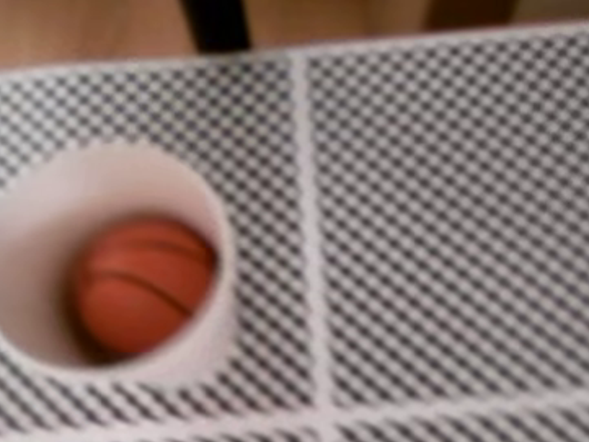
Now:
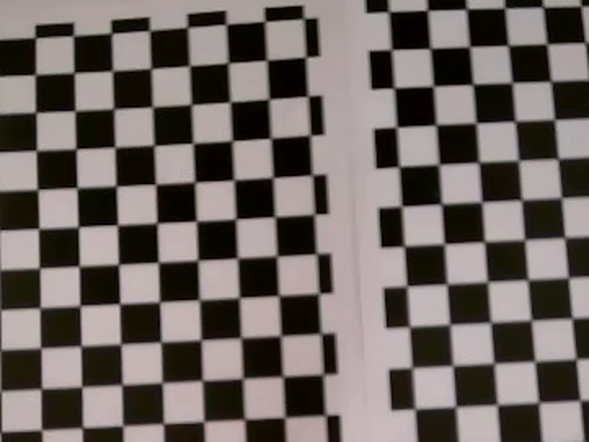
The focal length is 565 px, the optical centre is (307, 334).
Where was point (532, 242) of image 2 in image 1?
out of view
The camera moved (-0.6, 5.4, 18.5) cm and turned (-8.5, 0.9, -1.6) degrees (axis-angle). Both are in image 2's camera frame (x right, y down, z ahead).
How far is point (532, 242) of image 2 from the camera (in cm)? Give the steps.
Same point in image 1: out of view, so can't triangulate
Depth ≈ 9.1 cm
